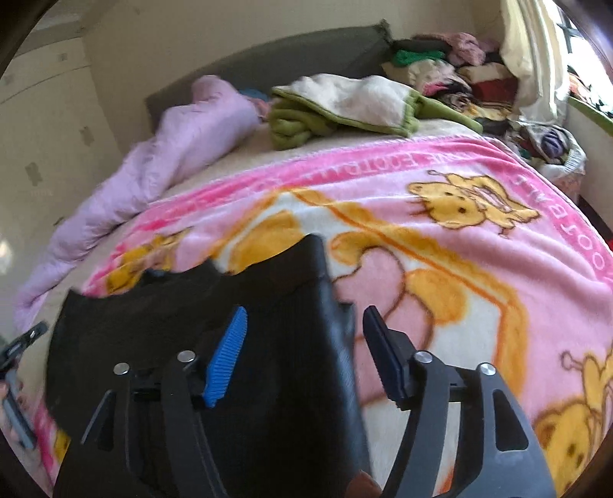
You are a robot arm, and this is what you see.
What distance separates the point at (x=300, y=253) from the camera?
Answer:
18.2 centimetres
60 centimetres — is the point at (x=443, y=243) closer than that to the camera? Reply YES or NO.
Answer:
YES
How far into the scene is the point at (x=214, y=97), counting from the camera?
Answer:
76.9 centimetres
